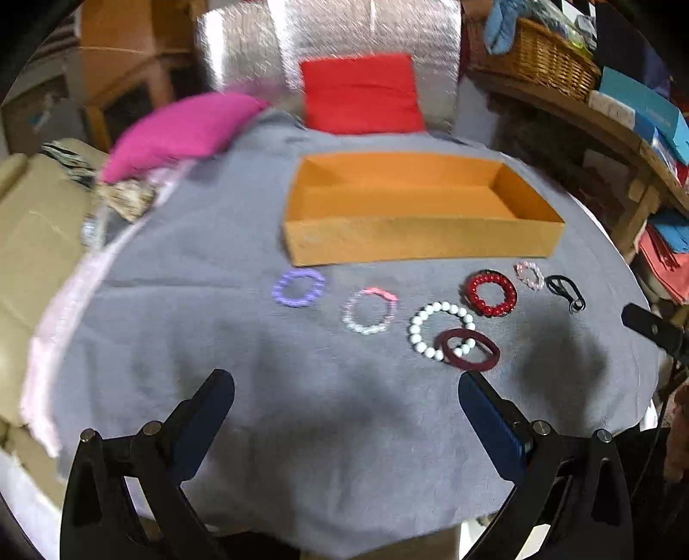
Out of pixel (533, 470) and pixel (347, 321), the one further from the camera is pixel (347, 321).
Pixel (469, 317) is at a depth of 238 millimetres.
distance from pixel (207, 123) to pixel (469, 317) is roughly 592 millimetres
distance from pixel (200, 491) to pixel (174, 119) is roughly 675 millimetres
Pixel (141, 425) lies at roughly 186 millimetres from the camera.
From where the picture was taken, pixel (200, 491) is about 154 millimetres away.
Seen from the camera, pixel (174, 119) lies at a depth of 406 millimetres.
